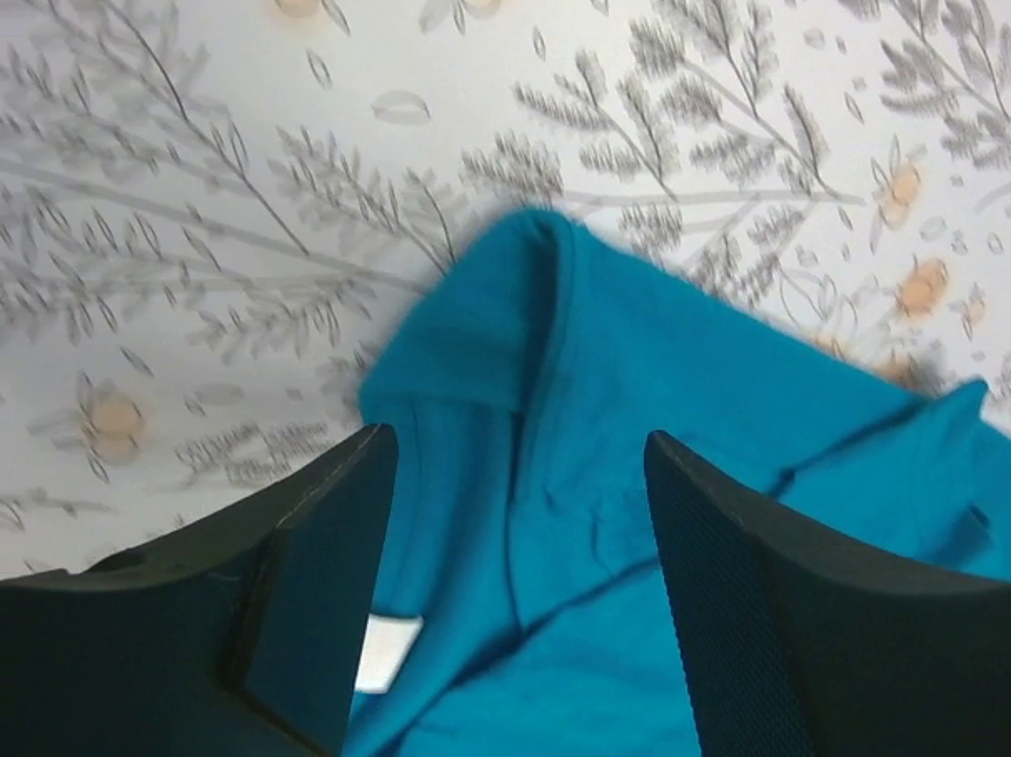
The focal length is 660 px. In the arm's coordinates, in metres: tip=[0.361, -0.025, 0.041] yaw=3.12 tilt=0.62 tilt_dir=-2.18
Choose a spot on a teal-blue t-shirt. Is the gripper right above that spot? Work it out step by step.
Teal-blue t-shirt: at (524, 386)
Spot straight below the gripper: (489, 410)
Error right in the image ≈ 0.009 m
Error up in the image ≈ 0.005 m
Image right, in the arm's axes = (cos(yaw), sin(yaw)) = (cos(3.12), sin(3.12)) = (-1.000, 0.022)
Image up, in the arm's axes = (-sin(yaw), cos(yaw)) = (-0.022, -1.000)
Move = error right × image right + error up × image up = 0.009 × (-1.000, 0.022) + 0.005 × (-0.022, -1.000) = (-0.009, -0.005) m
Target = tip + move = (0.361, -0.025) + (-0.009, -0.005) = (0.352, -0.030) m
Length of the move = √((-0.009)² + (-0.005)²) = 0.010 m
Lined up (within 0.02 m)? 0.010 < 0.02, so yes
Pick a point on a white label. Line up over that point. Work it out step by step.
White label: at (391, 636)
Spot straight below the gripper: (489, 410)
Error right in the image ≈ -0.030 m
Error up in the image ≈ -0.069 m
Image right, in the arm's axes = (cos(yaw), sin(yaw)) = (cos(3.12), sin(3.12)) = (-1.000, 0.022)
Image up, in the arm's axes = (-sin(yaw), cos(yaw)) = (-0.022, -1.000)
Move = error right × image right + error up × image up = -0.030 × (-1.000, 0.022) + (-0.069) × (-0.022, -1.000) = (0.032, 0.068) m
Target = tip + move = (0.361, -0.025) + (0.032, 0.068) = (0.393, 0.043) m
Length of the move = √(0.032² + 0.068²) = 0.075 m
Already lined up (within 0.02 m)? 0.075 ≥ 0.02, so no
